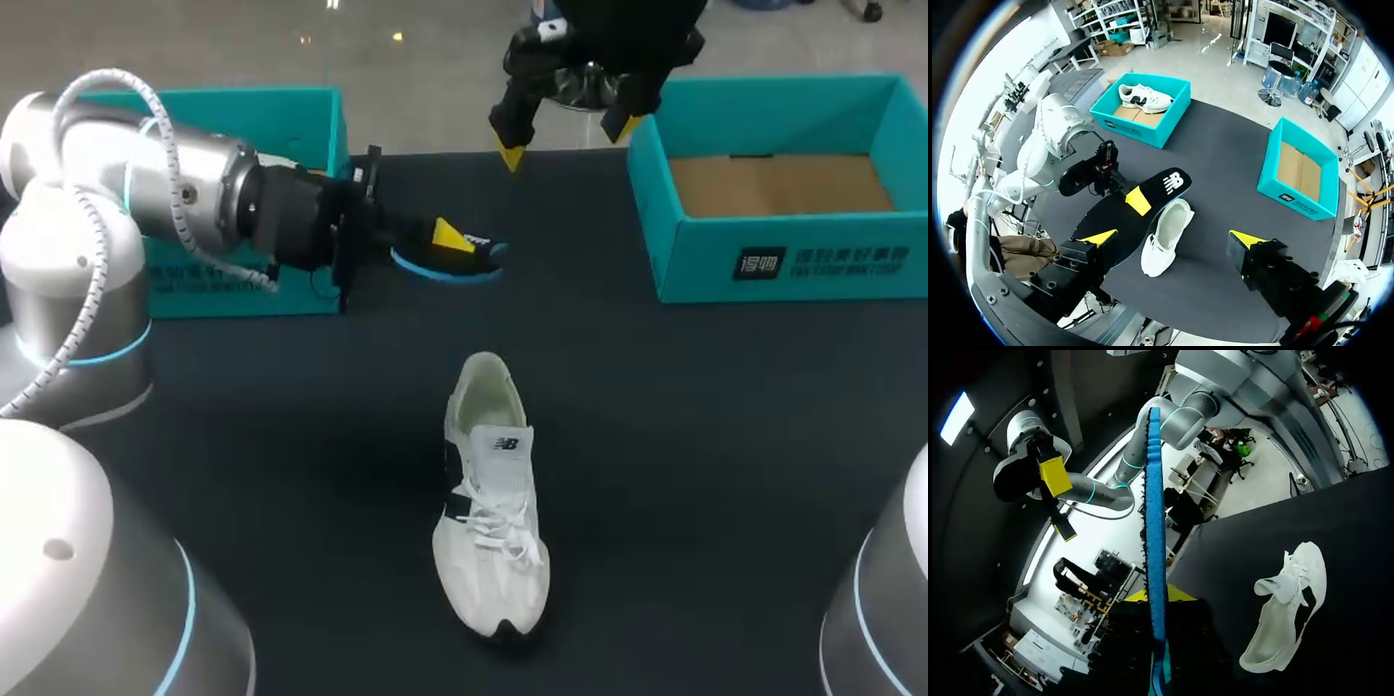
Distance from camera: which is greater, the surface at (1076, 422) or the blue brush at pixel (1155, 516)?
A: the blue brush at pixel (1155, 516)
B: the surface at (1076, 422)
B
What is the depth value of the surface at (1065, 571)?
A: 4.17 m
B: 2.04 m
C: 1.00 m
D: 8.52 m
B
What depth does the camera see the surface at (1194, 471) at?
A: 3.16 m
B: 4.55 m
A
